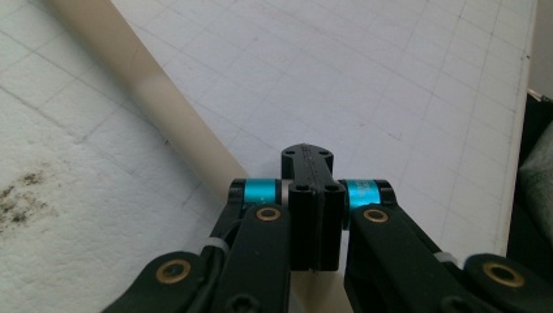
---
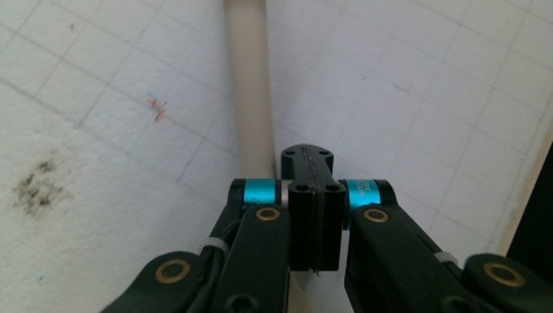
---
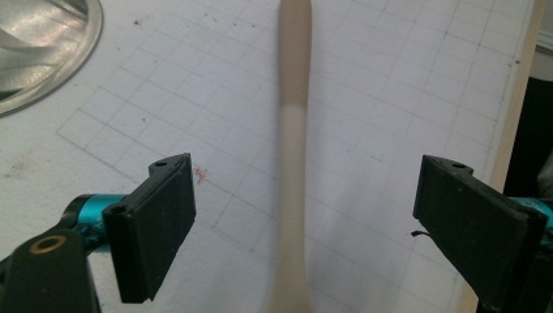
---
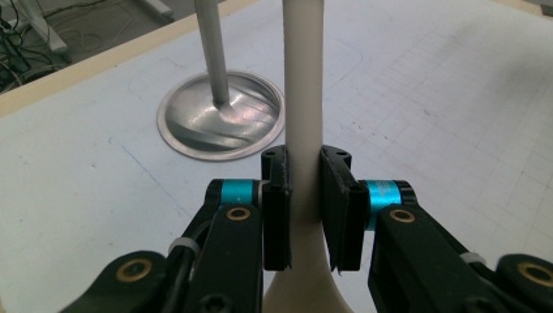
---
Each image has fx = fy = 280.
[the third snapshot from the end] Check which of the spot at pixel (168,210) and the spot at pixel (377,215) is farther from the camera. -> spot at pixel (168,210)
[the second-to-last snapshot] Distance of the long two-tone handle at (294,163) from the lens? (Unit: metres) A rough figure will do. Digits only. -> 0.16
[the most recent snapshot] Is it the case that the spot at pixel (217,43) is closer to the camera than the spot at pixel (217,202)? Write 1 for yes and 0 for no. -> 0
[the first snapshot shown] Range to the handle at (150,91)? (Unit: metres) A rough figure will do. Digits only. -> 0.11
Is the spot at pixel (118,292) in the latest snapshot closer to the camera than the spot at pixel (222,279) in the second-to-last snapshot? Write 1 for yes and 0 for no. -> 1
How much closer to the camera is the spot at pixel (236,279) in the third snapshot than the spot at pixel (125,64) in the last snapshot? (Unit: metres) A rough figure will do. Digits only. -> 0.24
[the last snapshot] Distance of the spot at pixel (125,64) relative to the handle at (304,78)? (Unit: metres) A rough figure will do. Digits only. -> 0.36
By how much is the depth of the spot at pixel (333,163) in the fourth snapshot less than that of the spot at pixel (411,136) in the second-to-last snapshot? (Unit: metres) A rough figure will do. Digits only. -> 0.08
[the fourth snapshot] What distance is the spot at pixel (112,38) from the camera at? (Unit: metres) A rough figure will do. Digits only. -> 1.53
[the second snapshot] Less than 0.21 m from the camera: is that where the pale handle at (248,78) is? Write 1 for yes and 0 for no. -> 1
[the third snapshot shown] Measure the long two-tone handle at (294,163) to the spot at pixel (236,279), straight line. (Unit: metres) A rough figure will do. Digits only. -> 0.07
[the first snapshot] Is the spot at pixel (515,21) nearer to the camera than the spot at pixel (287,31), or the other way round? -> spot at pixel (287,31)
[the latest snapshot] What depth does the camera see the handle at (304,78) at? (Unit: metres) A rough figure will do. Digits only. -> 0.10
